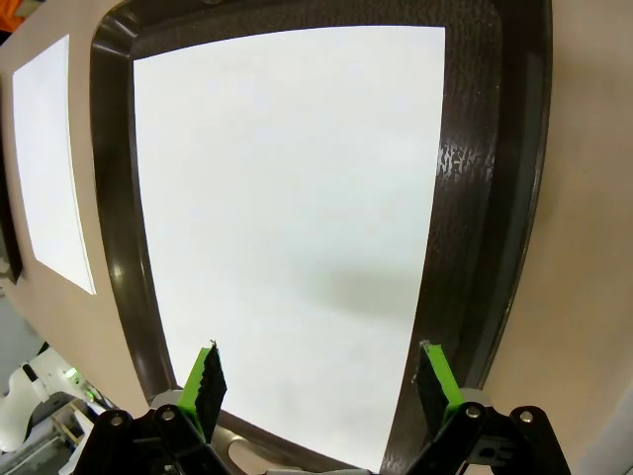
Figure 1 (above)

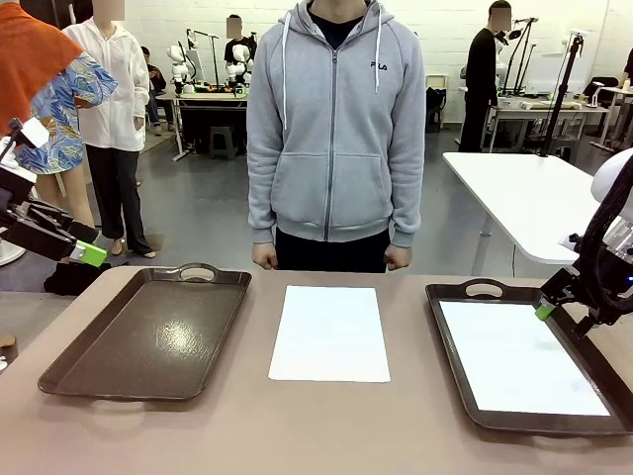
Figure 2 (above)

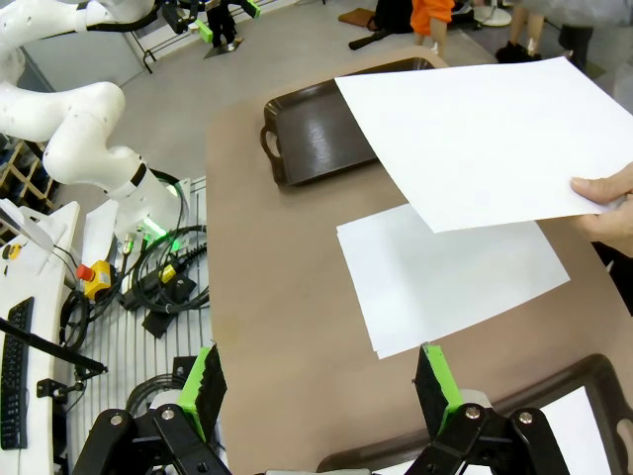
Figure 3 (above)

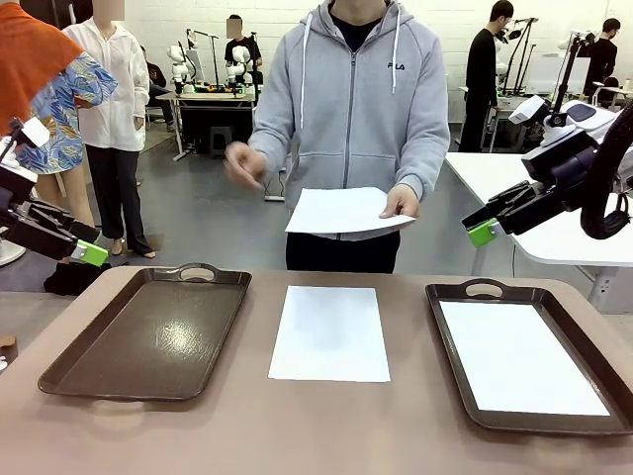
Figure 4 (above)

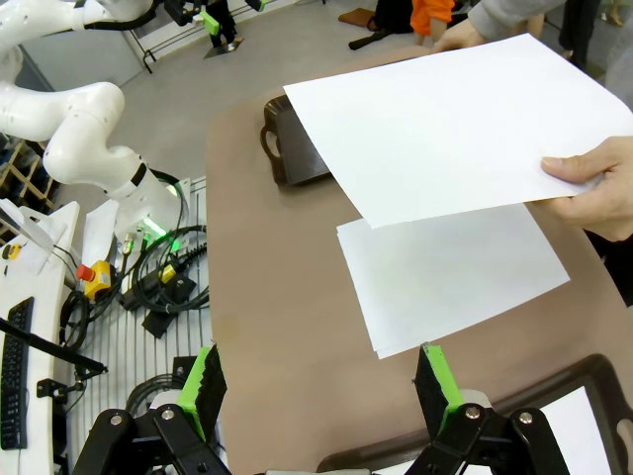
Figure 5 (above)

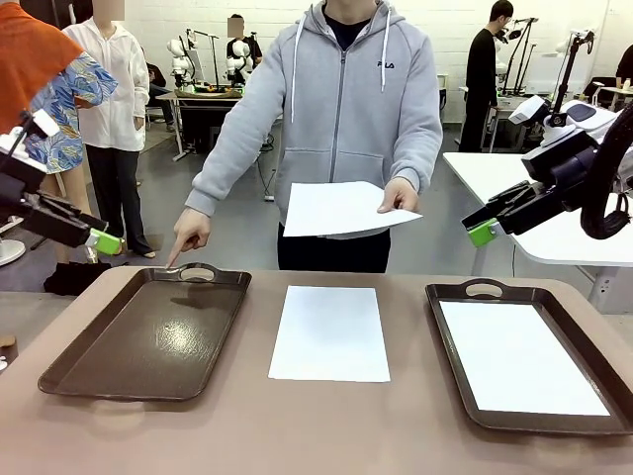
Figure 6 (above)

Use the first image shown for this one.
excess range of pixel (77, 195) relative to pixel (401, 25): 178 millimeters
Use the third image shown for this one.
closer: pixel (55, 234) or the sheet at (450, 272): The sheet at (450, 272)
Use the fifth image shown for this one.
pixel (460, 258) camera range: 479 millimeters
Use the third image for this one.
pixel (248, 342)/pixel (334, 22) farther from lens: Pixel (334, 22)
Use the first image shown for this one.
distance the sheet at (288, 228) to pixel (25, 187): 469 millimeters
